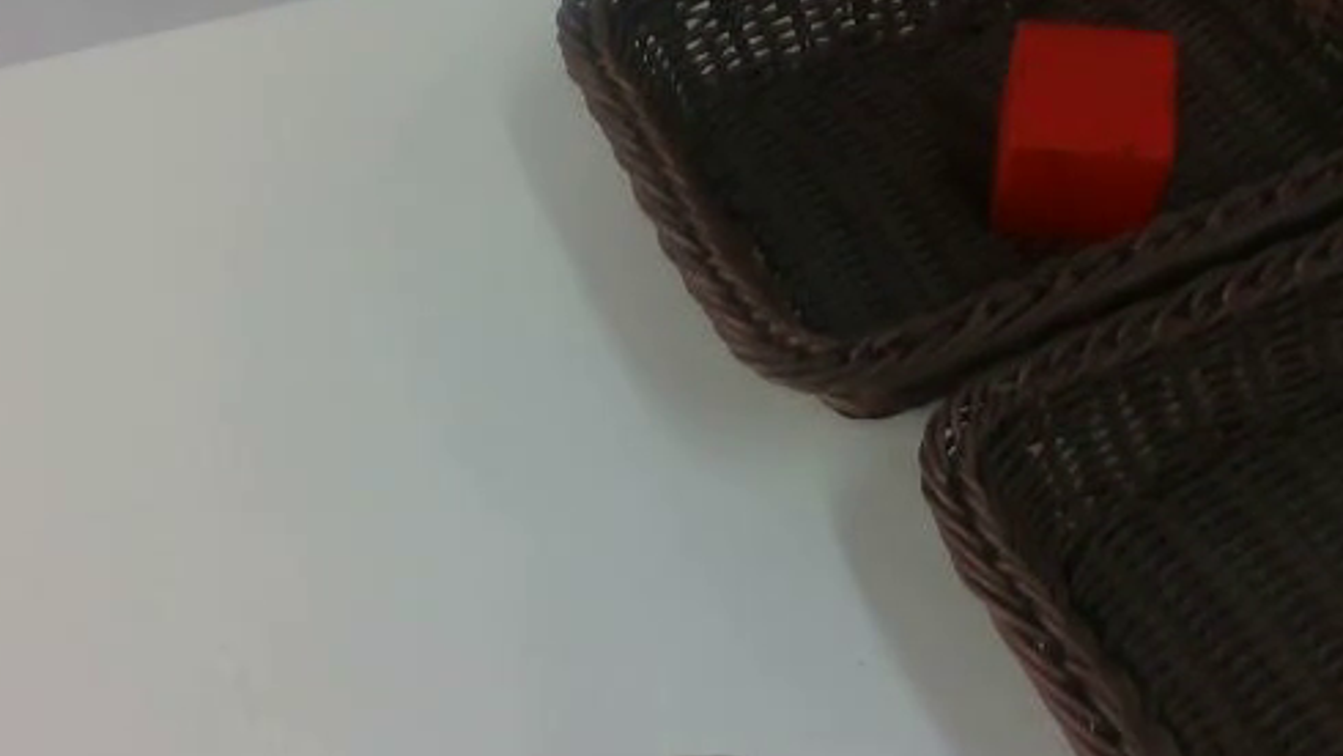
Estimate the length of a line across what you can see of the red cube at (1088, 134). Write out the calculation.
Real span ≈ 5.2 cm
Endpoints: (1002, 126), (1174, 142)
Apparent span = √((1174 − 1002)² + (142 − 126)²) = 173 px
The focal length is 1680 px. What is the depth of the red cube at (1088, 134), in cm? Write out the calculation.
Distance from the camera = focal length × real span ÷ apparent span = 1680 × 5.2 ÷ 173 = 50.5 cm
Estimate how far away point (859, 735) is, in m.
0.475
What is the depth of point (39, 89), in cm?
62.9
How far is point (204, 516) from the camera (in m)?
0.523
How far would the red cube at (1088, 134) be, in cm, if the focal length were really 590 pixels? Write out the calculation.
Distance from the camera = focal length × real span ÷ apparent span = 590 × 5.2 ÷ 173 = 17.7 cm
